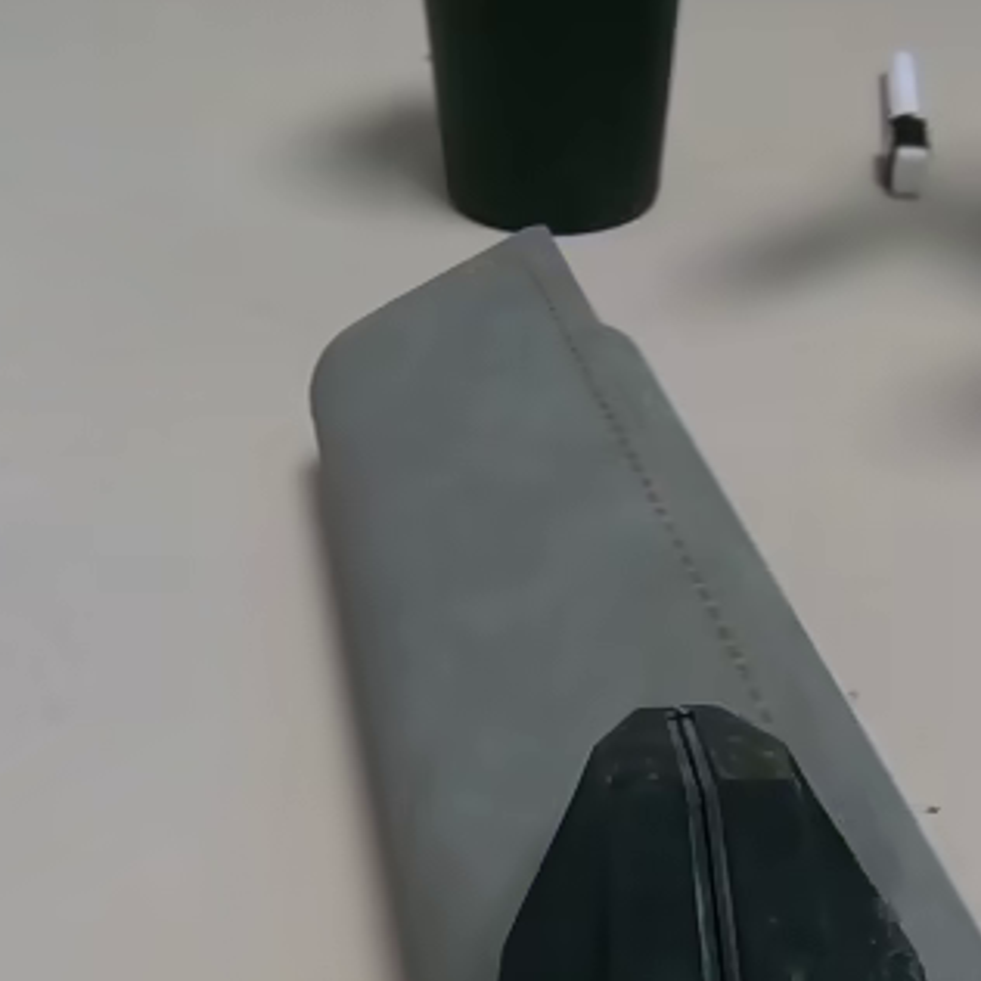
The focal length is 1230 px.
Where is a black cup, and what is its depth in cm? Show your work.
Position in the image: (551, 20)
Edges: (436, 80), (669, 80)
Apparent size = 669 - 436 = 233 px
Physical size: about 5.9 cm
Distance from the camera = focal length * physical size / apparent size = 1230 * 5.9 / 233 = 31.1 cm
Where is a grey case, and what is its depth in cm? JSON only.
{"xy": [551, 572], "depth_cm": 16.3}
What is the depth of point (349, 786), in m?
0.182
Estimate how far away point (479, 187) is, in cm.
32.0
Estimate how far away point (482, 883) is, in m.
0.140
